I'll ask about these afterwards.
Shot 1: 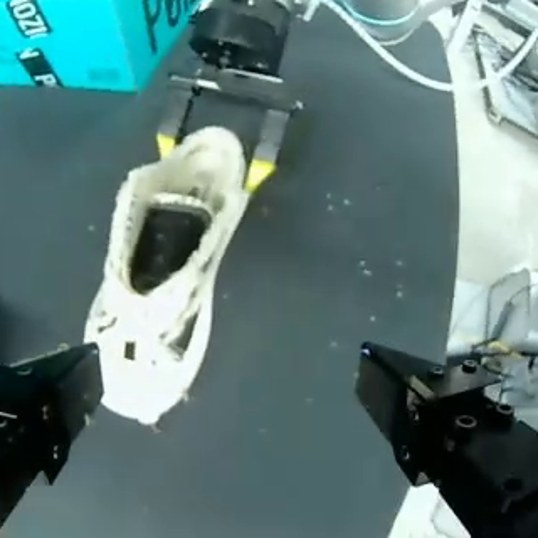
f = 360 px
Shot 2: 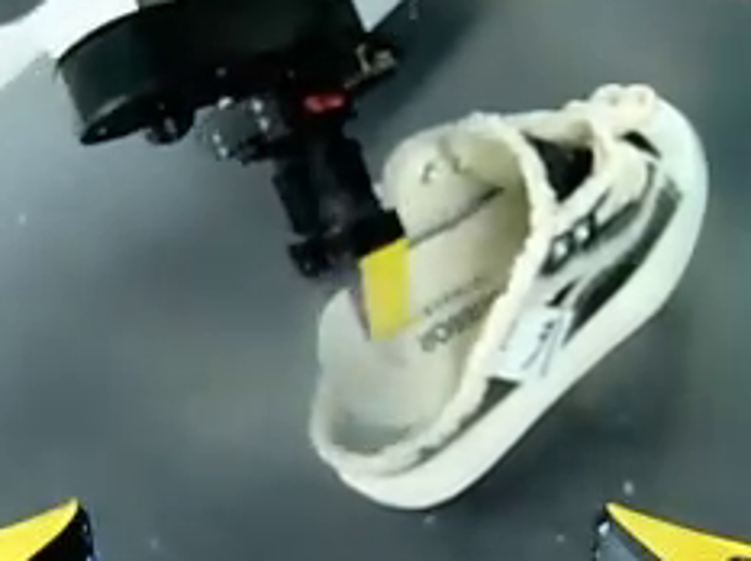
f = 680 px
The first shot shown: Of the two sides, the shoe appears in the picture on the left.
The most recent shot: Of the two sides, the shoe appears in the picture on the right.
